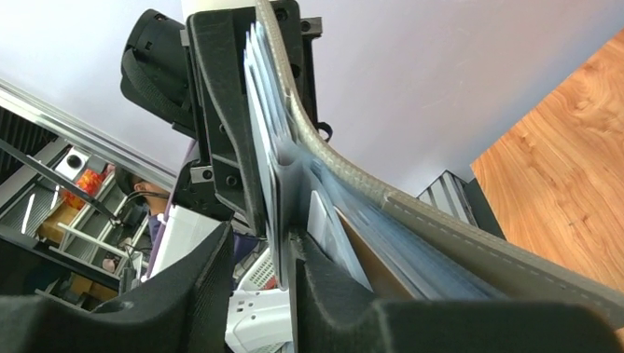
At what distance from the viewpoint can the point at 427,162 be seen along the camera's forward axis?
71.6cm

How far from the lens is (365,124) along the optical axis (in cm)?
68.0

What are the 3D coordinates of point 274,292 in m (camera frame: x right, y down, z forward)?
(-0.045, 0.138, 0.472)

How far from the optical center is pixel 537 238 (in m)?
0.495

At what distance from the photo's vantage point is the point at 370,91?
647 mm

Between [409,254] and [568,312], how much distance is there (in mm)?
69

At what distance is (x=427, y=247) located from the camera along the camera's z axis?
0.340ft

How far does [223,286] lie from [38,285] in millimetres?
4844

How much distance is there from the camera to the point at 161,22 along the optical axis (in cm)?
30.1

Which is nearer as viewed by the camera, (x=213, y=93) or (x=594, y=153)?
(x=213, y=93)

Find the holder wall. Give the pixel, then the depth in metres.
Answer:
(446, 229), 0.100 metres

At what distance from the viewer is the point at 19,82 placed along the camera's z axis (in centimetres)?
64.9

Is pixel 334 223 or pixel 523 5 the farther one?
pixel 523 5

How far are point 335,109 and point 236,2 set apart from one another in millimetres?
459

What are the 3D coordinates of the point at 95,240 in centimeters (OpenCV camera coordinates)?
(-223.2, 66.4, 394.4)

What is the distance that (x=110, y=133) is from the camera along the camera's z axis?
699 mm

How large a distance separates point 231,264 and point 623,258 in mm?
425

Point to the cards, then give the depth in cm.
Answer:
(269, 117), 13.1 cm

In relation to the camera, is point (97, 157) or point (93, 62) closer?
point (93, 62)
